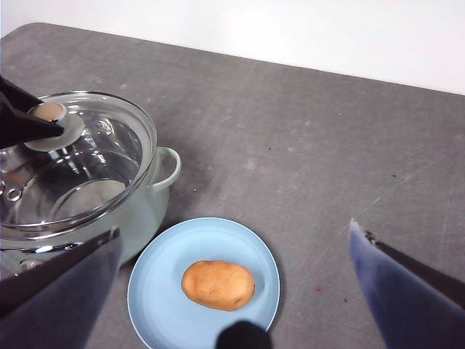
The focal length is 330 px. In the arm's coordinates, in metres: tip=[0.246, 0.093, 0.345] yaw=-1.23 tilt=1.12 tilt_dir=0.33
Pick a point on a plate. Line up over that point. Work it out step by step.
Plate: at (167, 277)
Going straight down, the gripper lands: below the picture
Gap right in the picture ≈ -0.088 m
Gap up in the picture ≈ 0.136 m
Picture right, in the arm's axes = (cos(yaw), sin(yaw)) = (cos(-1.23), sin(-1.23)) = (0.334, -0.942)
Picture up, in the arm's axes = (-sin(yaw), cos(yaw)) = (0.942, 0.334)
Move = gap right * picture right + gap up * picture up = -0.088 * (0.334, -0.942) + 0.136 * (0.942, 0.334) = (0.099, 0.128) m
Target = tip + move = (0.246, 0.093) + (0.099, 0.128) = (0.345, 0.221) m
Length of the move = sqrt(0.099^2 + 0.128^2) = 0.162 m
Lined up before the move (within 0.02 m)? 0.162 >= 0.02, so no
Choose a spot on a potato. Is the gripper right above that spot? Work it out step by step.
Potato: at (217, 284)
Going straight down, the gripper lands: below the picture
Gap right in the picture ≈ -0.015 m
Gap up in the picture ≈ 0.103 m
Picture right, in the arm's axes = (cos(yaw), sin(yaw)) = (cos(-1.23), sin(-1.23)) = (0.334, -0.942)
Picture up, in the arm's axes = (-sin(yaw), cos(yaw)) = (0.942, 0.334)
Move = gap right * picture right + gap up * picture up = -0.015 * (0.334, -0.942) + 0.103 * (0.942, 0.334) = (0.092, 0.049) m
Target = tip + move = (0.246, 0.093) + (0.092, 0.049) = (0.338, 0.142) m
Length of the move = sqrt(0.092^2 + 0.049^2) = 0.104 m
Lined up (within 0.02 m)? 0.104 >= 0.02, so no
